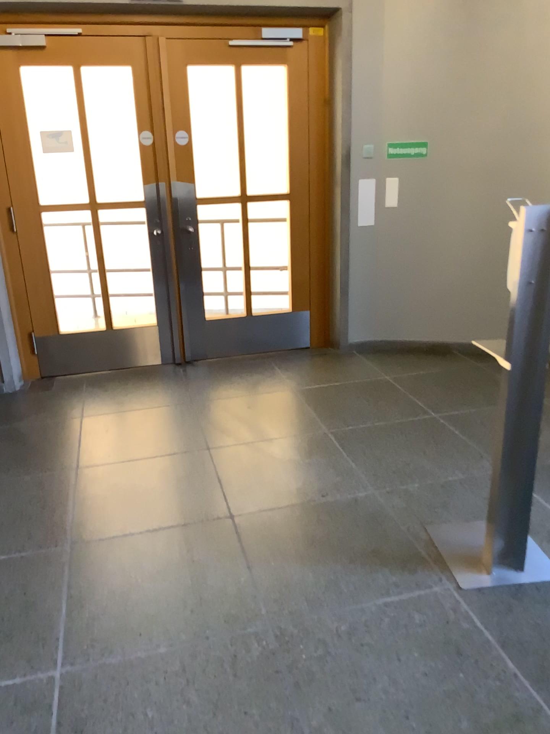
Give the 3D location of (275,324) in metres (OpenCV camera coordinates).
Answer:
(0.01, -0.28, 4.79)

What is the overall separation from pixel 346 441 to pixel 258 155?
2.23 meters

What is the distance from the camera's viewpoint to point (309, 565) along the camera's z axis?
237cm

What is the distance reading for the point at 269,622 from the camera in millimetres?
2092

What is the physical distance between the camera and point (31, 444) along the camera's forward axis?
3424mm

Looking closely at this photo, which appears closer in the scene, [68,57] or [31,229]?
[68,57]

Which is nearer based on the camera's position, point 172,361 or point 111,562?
point 111,562

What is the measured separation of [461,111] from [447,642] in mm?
3529

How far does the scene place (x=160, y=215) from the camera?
431cm

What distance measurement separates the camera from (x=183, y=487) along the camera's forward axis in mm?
2949

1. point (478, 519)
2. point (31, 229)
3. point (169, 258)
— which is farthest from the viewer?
point (169, 258)

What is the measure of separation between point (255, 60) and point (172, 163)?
0.90m

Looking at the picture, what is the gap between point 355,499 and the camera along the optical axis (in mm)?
2811

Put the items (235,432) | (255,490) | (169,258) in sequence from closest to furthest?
(255,490) → (235,432) → (169,258)

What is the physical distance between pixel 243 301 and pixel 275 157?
1.08 m

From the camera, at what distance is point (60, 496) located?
114 inches

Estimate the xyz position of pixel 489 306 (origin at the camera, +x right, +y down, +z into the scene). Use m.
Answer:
(1.61, -0.39, 4.53)

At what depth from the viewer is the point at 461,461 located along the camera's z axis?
3.10 metres

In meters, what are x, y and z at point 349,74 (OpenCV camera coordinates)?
(0.53, -1.99, 4.25)

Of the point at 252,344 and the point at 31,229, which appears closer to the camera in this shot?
the point at 31,229

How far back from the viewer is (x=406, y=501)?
277 cm

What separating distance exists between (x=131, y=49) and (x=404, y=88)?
6.13ft

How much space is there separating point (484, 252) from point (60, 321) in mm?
3178
